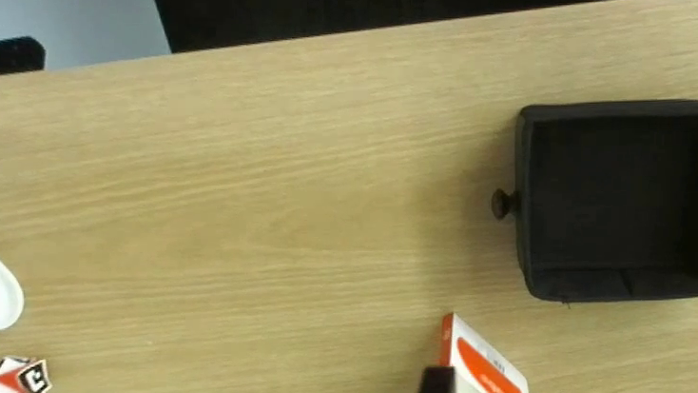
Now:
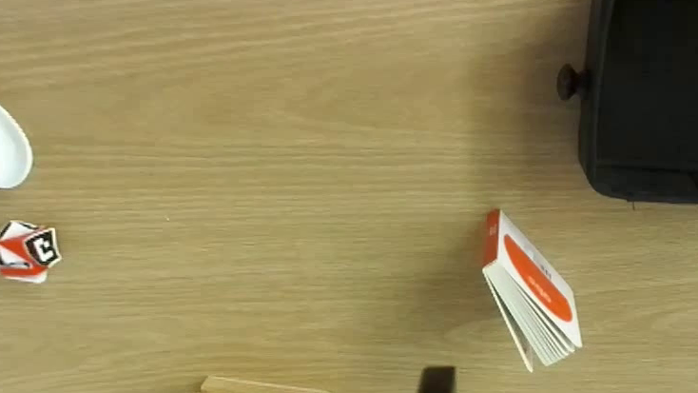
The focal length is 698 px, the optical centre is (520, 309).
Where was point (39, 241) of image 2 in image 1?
[31, 373]
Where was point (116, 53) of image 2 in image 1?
[98, 204]
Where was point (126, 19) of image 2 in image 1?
[107, 175]
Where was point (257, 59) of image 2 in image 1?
[225, 200]
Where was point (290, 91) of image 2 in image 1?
[256, 225]
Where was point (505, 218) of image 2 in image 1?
[458, 320]
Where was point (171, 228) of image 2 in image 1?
[153, 352]
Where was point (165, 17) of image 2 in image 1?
[142, 171]
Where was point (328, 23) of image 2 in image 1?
[287, 165]
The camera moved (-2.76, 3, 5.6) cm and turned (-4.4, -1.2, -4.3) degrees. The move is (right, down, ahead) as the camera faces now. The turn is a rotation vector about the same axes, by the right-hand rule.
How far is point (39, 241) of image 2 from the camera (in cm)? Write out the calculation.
Match in image 1: (31, 373)
Lens distortion: small
Without the rotation = (31, 373) rotated by (4.4, 1.2, 4.3) degrees = (52, 283)
Parallax in y = 283 - 241 = 42 px
Pixels from centre = 283 - 309 = -26 px
Depth = (focal length * move down - pixels from centre * move ahead) / parallax = (698 * 3 - (-26) * 5.6) / 42 = (2094 - (-145.6)) / 42 = 2239.6 / 42 = 53.3 cm
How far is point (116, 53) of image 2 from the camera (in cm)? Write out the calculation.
Match in image 1: (98, 204)
Lens distortion: small
Without the rotation = (98, 204) rotated by (4.4, 1.2, 4.3) degrees = (122, 119)
Parallax in y = 119 - 53 = 66 px
Pixels from centre = 119 - 309 = -190 px
Depth = (focal length * move down - pixels from centre * move ahead) / parallax = (698 * 3 - (-190) * 5.6) / 66 = (2094 - (-1064)) / 66 = 3158 / 66 = 47.8 cm
